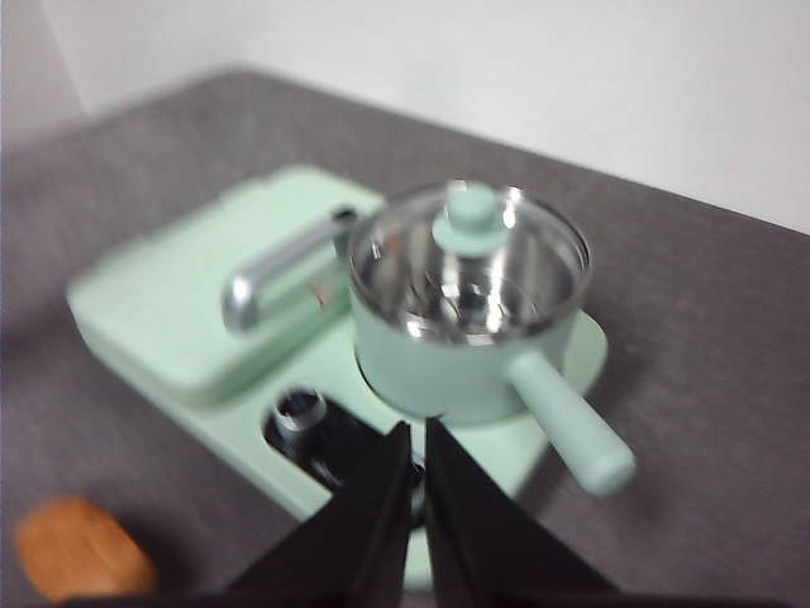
(1) Based on the wrist camera, what up or down move of the end effector aligns it with the orange-brown cracked potato? No need to be exact. Tell me briefly.
Solution: Roughly 7 inches down.
(2) Compute the lateral displacement of the orange-brown cracked potato from the center of the fingertips. No need to be exact. Tell me briefly.
Solution: Looks like 8 inches left.
